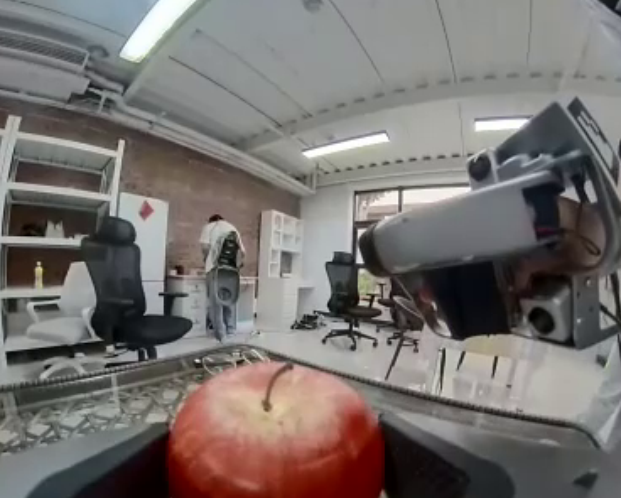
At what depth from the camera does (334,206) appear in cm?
461.4

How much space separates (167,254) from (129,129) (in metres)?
1.45

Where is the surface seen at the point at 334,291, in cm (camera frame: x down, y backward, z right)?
(48.7, -299.3, 29.4)

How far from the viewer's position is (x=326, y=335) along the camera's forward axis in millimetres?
3108

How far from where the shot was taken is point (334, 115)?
277.6 cm

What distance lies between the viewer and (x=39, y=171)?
149.8cm

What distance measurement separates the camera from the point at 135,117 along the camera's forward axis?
212.1 centimetres

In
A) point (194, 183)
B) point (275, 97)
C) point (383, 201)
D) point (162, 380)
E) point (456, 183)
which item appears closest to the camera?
point (162, 380)

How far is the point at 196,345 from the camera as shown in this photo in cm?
210.5

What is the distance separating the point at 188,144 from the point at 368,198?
9.815ft

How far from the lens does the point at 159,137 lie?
257.3cm

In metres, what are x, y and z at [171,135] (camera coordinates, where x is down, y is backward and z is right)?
(-1.300, -2.495, -1.445)

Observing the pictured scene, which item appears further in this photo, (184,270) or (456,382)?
(184,270)

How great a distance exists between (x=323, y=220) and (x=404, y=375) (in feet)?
10.45

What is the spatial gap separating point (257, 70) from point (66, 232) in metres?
2.26

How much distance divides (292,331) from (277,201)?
88.64 inches

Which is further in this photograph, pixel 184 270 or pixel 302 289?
pixel 302 289

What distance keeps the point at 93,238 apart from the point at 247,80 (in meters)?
2.02

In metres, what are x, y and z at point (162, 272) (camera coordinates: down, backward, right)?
(0.173, -2.042, -1.315)

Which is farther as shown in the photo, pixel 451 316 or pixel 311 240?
pixel 311 240

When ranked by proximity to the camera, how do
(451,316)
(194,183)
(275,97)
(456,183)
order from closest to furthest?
(451,316) → (275,97) → (194,183) → (456,183)

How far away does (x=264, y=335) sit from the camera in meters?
2.82

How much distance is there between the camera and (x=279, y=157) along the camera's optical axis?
4.03 meters
